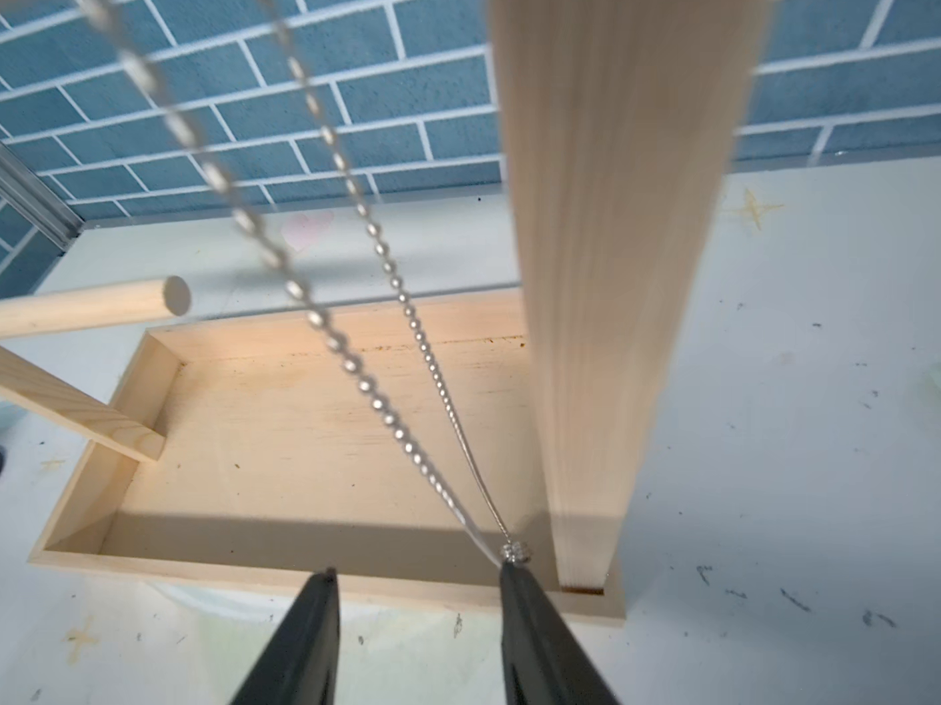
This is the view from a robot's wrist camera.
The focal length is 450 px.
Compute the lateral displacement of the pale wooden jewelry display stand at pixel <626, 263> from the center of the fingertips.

0.9 in to the right.

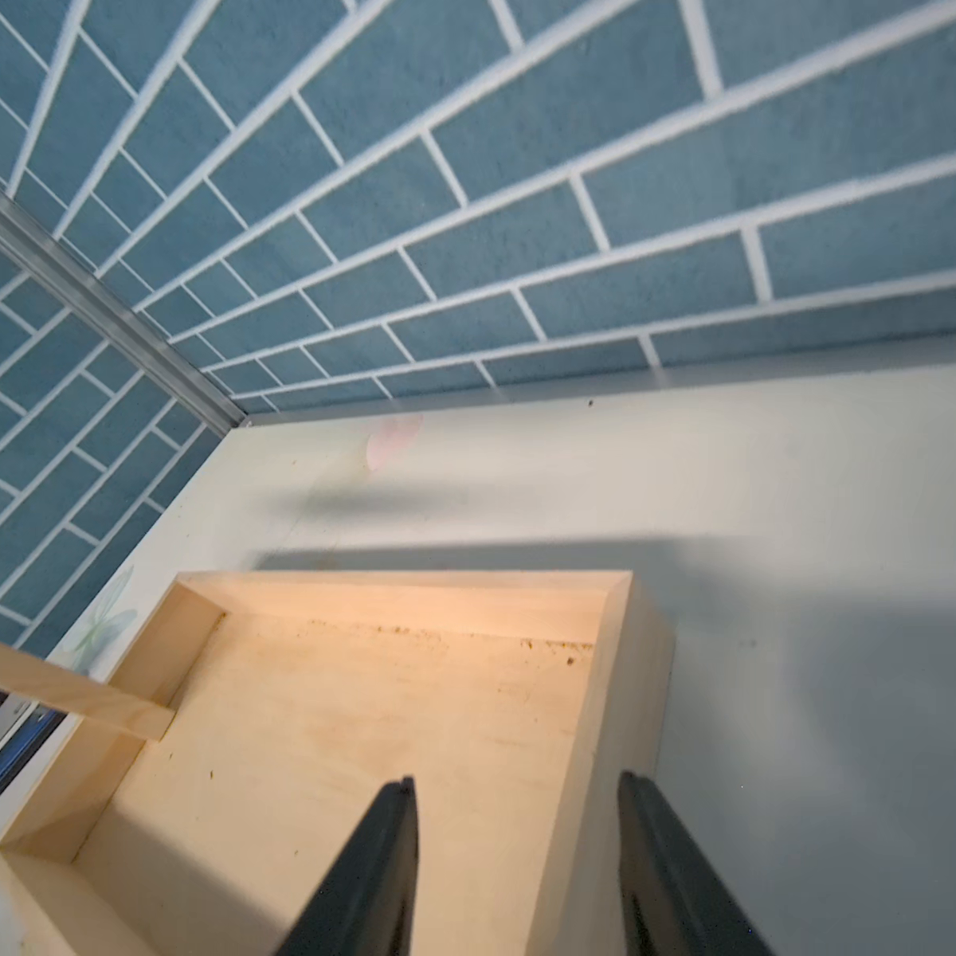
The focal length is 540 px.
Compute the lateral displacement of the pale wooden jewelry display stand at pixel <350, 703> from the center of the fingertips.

2.8 in to the left.

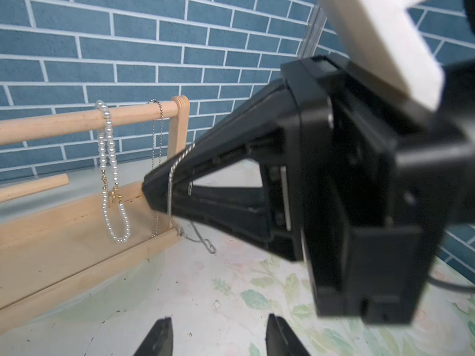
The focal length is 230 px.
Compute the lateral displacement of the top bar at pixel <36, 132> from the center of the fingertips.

5.7 in to the left.

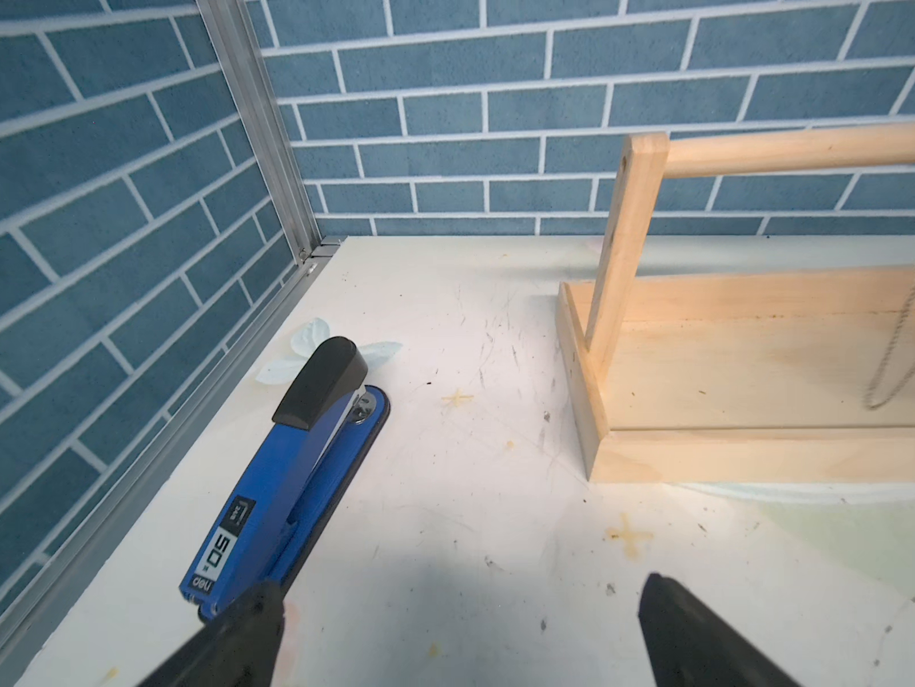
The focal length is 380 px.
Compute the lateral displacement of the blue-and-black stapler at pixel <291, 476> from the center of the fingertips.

3.4 in to the left.

